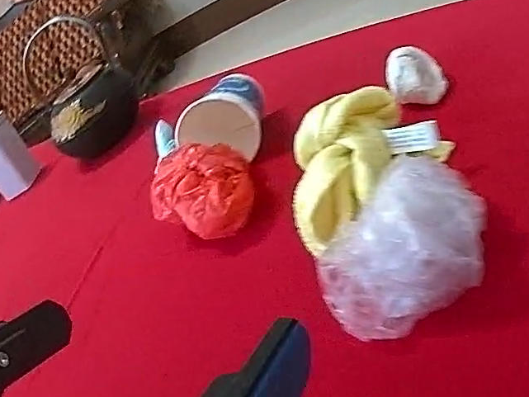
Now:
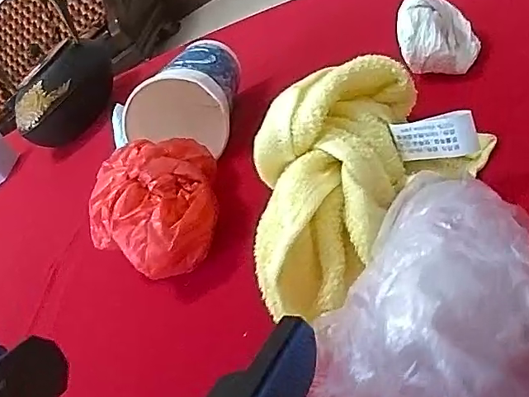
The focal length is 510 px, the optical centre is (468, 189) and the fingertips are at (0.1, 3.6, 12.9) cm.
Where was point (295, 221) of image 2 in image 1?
[322, 185]
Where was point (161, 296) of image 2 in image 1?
[207, 255]
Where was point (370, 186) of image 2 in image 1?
[371, 164]
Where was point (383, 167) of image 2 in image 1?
[378, 154]
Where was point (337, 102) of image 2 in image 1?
[350, 115]
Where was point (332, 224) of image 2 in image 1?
[345, 187]
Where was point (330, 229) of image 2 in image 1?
[343, 190]
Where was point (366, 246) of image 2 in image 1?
[366, 197]
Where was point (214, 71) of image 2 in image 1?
[248, 97]
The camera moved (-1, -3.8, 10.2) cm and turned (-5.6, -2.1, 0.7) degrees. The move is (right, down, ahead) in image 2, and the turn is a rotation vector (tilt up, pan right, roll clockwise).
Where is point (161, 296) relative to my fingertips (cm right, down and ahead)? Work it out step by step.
Match in image 1: (207, 255)
Lens distortion: too large to triangulate
Estimated depth: about 21.8 cm
Right of the camera: about -15.4 cm
Down from the camera: about 5.4 cm
Offset = (right, down, depth) - fingertips = (-15.4, 5.4, 21.8) - (0.1, 3.6, 12.9) = (-15.5, 1.8, 8.9) cm
Between the fingers? no
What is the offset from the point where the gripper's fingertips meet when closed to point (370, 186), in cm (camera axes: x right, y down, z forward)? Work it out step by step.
Match in image 1: (371, 164)
Lens distortion: small
Without the rotation = (371, 164) rotated by (5.6, 2.1, -0.7) degrees = (389, 115)
Shift in y = 115 - 186 = -71 px
Pixels from centre = 115 - 189 = -74 px
Depth = (focal length * move down - pixels from centre * move ahead) / shift = (510 * (-3.8) - (-74) * 10.2) / (-71) = (-1938 - (-754.8)) / (-71) = -1183.2 / (-71) = 16.7 cm
Right of the camera = (x - centre x) * depth / focal length = (370 - 468) * 16.7 / 510 = -3.2 cm
Down from the camera = (y - centre y) * depth / focal length = (186 - 189) * 16.7 / 510 = -0.1 cm
Offset = (right, down, depth) - fingertips = (-3.2, -0.1, 16.7) - (0.1, 3.6, 12.9) = (-3.3, -3.7, 3.8) cm
Between the fingers? no
